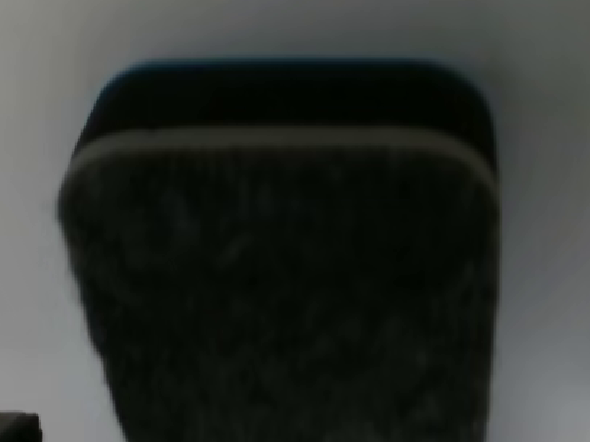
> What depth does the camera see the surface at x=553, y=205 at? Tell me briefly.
The camera is 12 cm from the surface at x=553, y=205.
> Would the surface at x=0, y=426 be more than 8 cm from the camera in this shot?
Yes.
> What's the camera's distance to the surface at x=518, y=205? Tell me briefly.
Close to 12 cm.
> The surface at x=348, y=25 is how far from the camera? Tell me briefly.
About 11 cm from the camera.
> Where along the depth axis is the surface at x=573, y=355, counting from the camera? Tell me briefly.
Somewhere near 14 cm.
